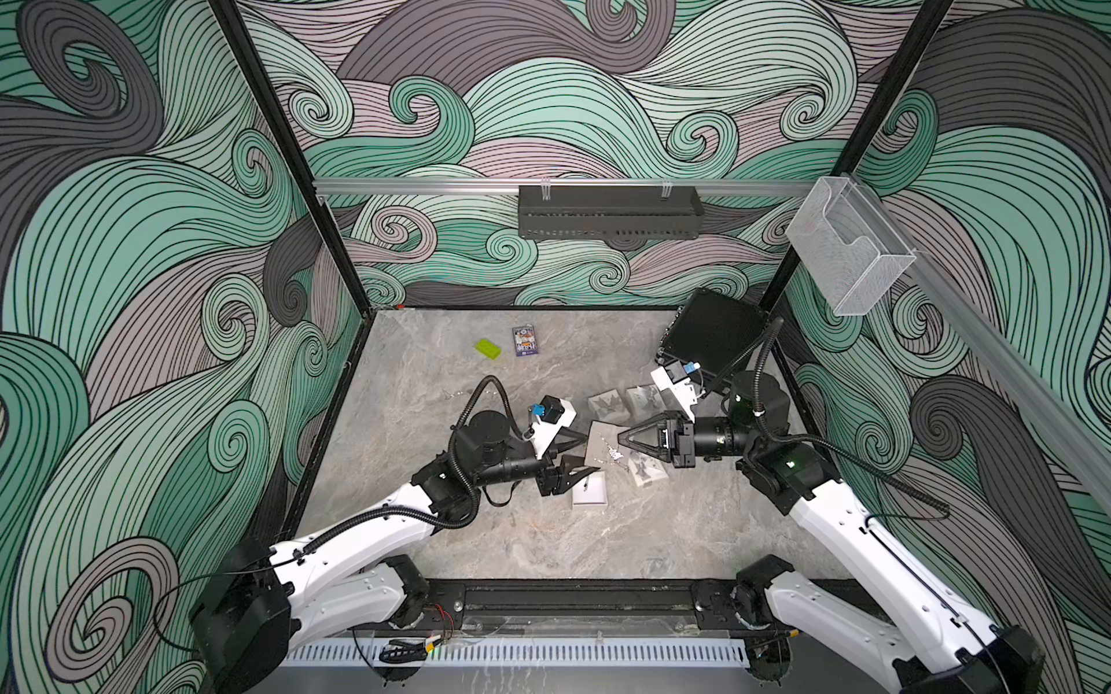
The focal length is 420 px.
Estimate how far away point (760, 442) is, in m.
0.541
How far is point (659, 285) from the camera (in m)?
1.226
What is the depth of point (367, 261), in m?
1.157
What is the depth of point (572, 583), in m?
0.782
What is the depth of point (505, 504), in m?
0.648
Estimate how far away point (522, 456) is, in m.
0.633
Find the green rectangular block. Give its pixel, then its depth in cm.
(485, 346), 112.5 cm
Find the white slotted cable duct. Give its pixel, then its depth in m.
(706, 652), 0.713 m
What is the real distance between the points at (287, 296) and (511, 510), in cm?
66.5
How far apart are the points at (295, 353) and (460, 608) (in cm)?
64.3
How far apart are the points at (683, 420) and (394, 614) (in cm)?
51.7
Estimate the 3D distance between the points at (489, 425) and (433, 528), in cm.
14.8
